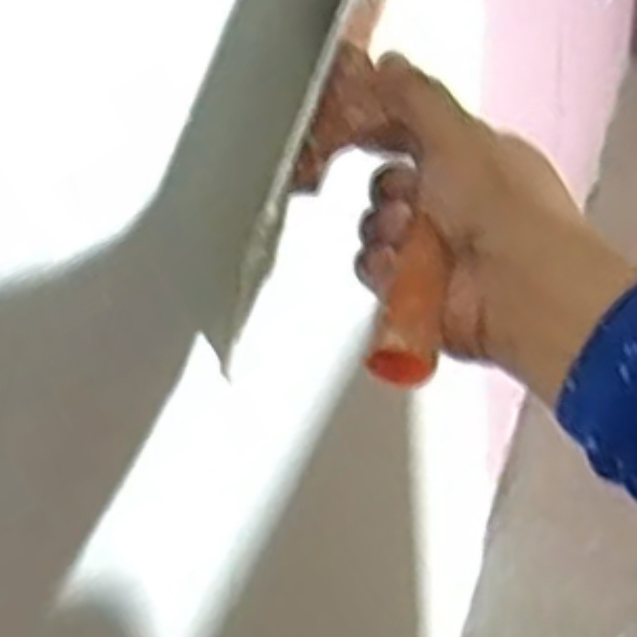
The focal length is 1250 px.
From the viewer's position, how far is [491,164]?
45.8 centimetres

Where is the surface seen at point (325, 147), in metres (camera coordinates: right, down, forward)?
(0.003, -0.069, 0.497)

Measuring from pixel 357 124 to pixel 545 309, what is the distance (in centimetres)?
11.8

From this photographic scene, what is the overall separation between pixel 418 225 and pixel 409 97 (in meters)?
0.050

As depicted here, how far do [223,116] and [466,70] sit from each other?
1.482ft

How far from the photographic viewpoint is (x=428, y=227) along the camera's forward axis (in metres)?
0.472

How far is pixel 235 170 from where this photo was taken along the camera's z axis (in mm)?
481

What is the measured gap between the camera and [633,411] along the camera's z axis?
15.87 inches

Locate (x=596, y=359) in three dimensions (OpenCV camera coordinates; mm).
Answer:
(92, 13, 416)

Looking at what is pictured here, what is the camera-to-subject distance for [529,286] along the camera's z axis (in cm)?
44.4

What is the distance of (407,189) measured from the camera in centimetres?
48.8

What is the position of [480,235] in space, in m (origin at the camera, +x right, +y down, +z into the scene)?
(0.059, -0.030, 0.450)

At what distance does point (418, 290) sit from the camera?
0.464m

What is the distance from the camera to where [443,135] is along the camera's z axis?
47.1cm

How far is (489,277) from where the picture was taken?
1.477ft
